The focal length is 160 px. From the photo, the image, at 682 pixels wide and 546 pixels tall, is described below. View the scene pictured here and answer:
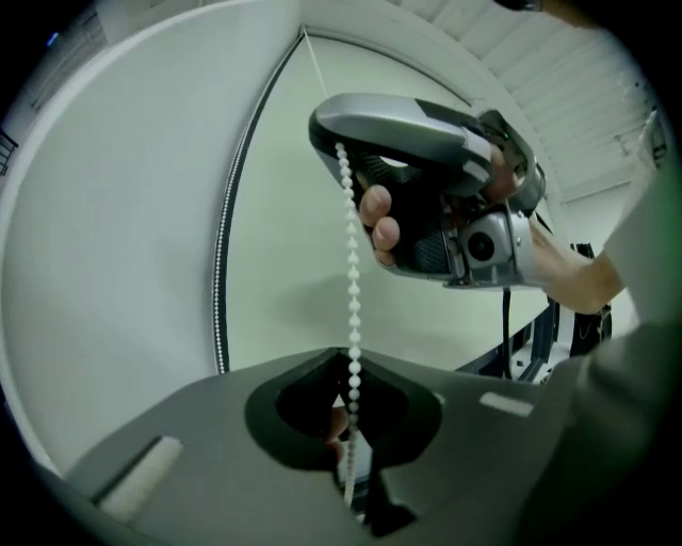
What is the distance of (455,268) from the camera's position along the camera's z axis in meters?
0.117

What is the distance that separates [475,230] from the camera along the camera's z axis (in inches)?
3.72

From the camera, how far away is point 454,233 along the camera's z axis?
0.113 metres

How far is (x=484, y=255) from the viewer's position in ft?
0.314

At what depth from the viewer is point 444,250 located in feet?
0.383

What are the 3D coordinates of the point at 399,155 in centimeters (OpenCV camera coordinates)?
(3.8, -7.8, 9.0)

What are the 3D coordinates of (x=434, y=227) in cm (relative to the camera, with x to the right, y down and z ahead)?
(7.4, -3.6, 11.6)

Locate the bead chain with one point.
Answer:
(353, 258)

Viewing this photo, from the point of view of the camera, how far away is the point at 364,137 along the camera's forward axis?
84 mm

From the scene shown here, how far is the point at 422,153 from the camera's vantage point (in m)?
0.084

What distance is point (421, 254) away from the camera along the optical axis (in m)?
0.119
